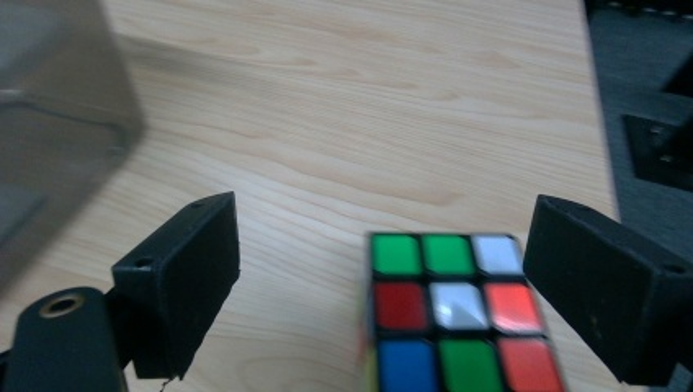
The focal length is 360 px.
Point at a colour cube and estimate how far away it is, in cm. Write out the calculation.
Position in the image: (455, 338)
Endpoints: (366, 312), (538, 312)
Apparent span = 538 − 366 = 172 px
Real span ≈ 5.5 cm
Distance from the camera = focal length × real span ÷ apparent span = 360 × 5.5 ÷ 172 = 11.5 cm
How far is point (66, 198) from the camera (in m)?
0.20
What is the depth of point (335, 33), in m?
0.32
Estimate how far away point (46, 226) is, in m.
0.19
